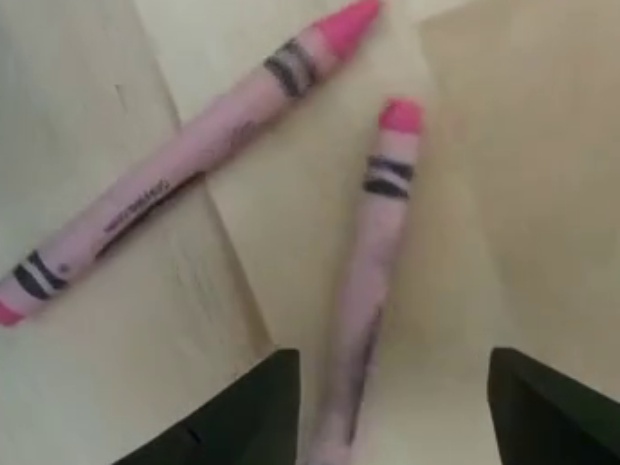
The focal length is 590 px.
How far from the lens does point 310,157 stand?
0.353 feet

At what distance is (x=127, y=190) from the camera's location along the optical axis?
0.11 meters

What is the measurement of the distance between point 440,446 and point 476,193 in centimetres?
4.9

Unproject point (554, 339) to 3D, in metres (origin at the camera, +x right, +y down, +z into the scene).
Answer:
(0.046, 0.020, 0.106)

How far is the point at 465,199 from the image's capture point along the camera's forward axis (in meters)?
0.10

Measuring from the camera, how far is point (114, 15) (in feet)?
0.36

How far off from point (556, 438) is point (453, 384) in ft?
0.11

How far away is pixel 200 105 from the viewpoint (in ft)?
0.36

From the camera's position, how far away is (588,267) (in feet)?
0.34

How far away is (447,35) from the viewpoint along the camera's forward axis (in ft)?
0.34

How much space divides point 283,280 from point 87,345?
0.04 metres

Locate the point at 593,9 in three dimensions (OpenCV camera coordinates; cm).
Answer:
(4.9, -3.9, 10.0)

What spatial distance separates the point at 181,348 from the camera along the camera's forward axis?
114 millimetres

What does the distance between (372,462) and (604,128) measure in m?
0.08

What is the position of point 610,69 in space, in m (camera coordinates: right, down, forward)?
(0.053, -0.029, 0.101)

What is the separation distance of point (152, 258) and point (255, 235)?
2.0 centimetres

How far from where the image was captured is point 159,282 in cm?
11.3

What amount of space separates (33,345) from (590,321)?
0.11m
